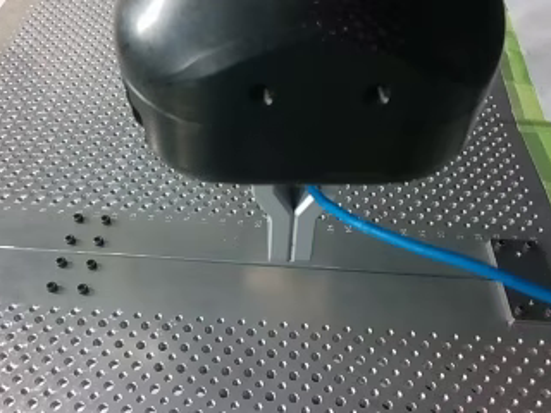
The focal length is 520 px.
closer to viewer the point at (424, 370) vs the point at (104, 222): point at (424, 370)
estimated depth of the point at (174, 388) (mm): 447
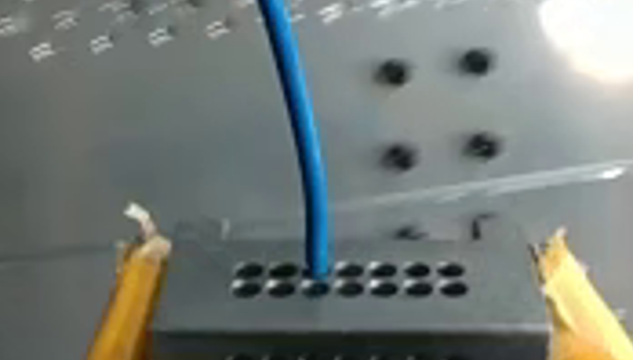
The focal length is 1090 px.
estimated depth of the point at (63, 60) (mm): 373
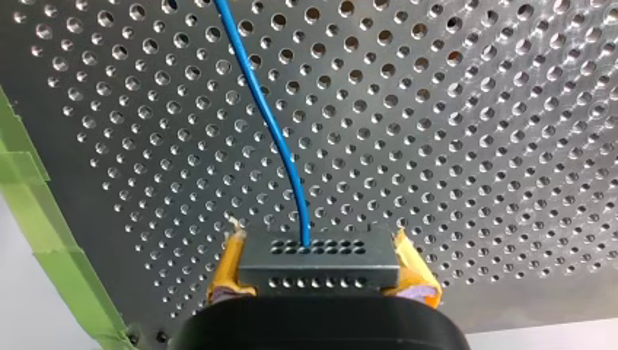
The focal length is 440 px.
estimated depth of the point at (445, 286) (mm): 375
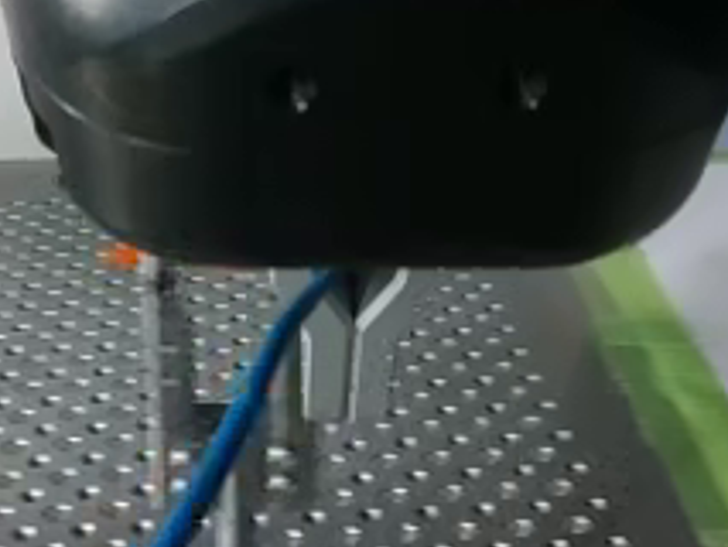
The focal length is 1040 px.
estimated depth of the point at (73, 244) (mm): 539
